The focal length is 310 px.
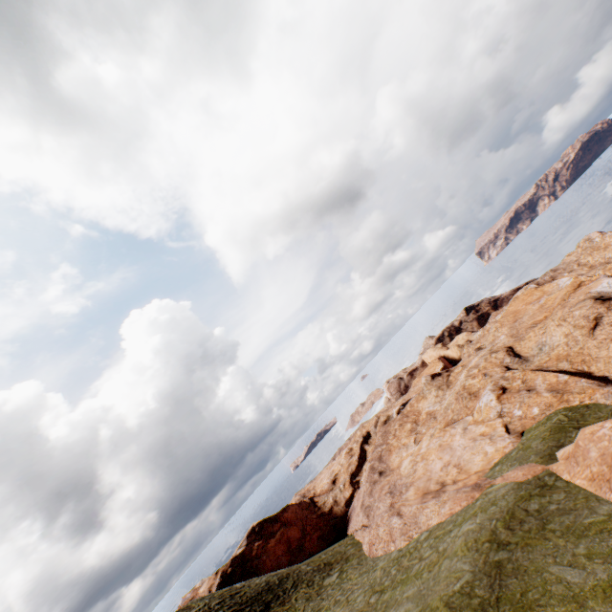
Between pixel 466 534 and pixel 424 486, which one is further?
pixel 424 486

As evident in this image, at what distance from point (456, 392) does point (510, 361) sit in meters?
6.55

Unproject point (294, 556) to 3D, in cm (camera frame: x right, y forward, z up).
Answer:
(-151, 3878, -3169)

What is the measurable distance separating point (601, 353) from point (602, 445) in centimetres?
1454

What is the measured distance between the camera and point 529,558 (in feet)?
36.9

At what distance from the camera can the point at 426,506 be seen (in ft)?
71.5

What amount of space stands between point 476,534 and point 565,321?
21.7 metres

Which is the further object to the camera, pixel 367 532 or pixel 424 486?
pixel 367 532

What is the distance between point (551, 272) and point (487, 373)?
129 feet

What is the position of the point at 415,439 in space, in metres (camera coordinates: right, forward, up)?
(14.20, 39.69, -17.30)

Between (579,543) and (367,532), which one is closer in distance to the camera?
(579,543)

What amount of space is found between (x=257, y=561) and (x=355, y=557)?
55.1 feet

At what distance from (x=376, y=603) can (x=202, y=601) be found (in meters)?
19.2

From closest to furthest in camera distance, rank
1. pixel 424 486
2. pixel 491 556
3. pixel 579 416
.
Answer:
pixel 491 556 < pixel 579 416 < pixel 424 486

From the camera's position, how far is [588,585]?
29.5ft

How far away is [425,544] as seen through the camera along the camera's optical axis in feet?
60.6

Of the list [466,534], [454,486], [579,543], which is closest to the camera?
[579,543]

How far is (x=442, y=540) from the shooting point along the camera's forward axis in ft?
55.3

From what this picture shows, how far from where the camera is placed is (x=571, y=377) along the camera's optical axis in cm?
2269

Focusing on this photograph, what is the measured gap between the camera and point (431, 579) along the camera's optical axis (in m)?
13.9

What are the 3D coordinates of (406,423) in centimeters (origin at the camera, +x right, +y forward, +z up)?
(1535, 4656, -1782)

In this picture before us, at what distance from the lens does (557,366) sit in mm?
26156

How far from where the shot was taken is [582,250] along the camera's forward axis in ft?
177
